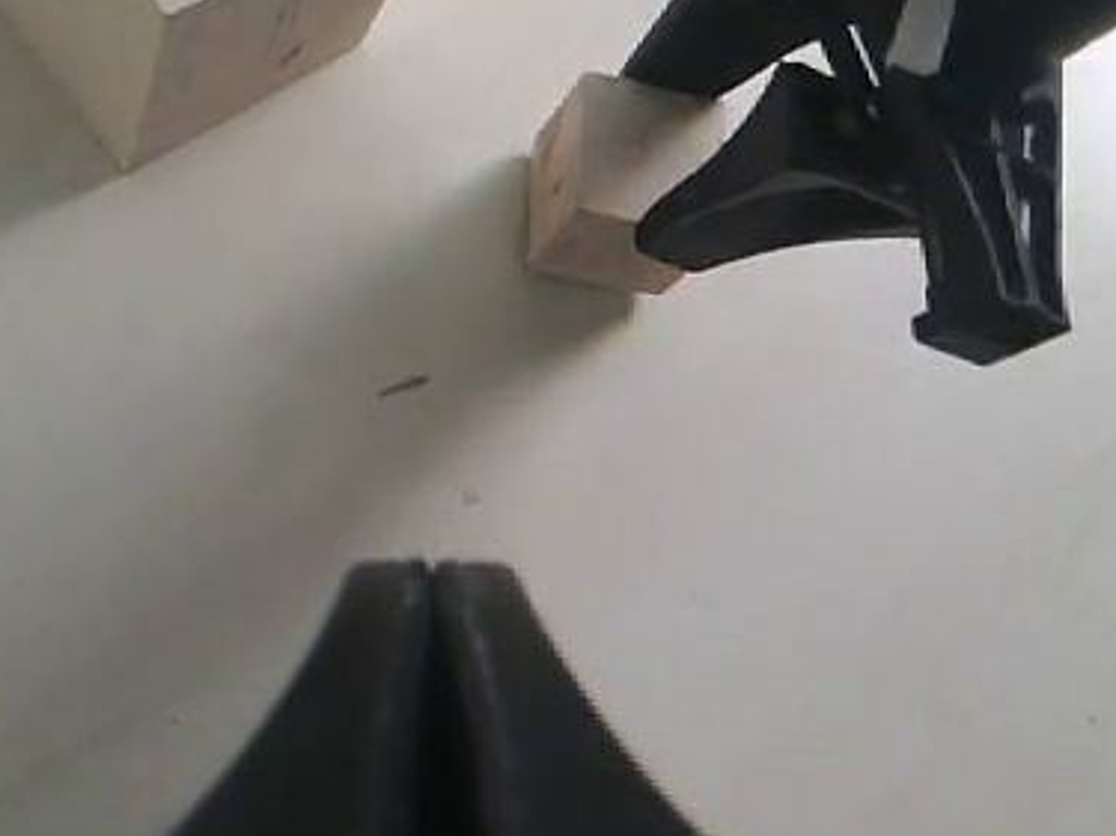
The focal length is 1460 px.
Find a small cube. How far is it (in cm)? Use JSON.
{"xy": [623, 141], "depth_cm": 36.4}
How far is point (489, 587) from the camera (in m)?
0.111
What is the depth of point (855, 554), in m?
0.386
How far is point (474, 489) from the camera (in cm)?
36.2
